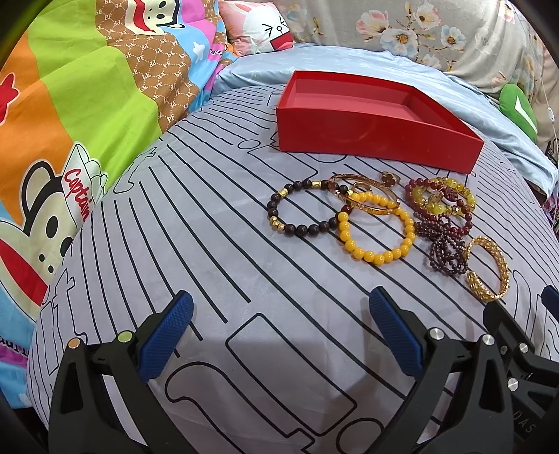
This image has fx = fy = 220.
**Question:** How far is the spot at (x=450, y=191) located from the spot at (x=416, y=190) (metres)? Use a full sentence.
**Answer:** The spot at (x=450, y=191) and the spot at (x=416, y=190) are 0.035 m apart.

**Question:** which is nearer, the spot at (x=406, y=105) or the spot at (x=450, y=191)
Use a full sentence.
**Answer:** The spot at (x=406, y=105) and the spot at (x=450, y=191) differ in depth, and the closer of them is the spot at (x=450, y=191).

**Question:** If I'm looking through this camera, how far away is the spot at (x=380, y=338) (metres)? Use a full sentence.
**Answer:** The distance from the camera to the spot at (x=380, y=338) is 0.099 m.

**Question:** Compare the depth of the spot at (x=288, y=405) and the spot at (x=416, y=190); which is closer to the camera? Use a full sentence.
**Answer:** Of the spot at (x=288, y=405) and the spot at (x=416, y=190), the lower depth value goes to the spot at (x=288, y=405).

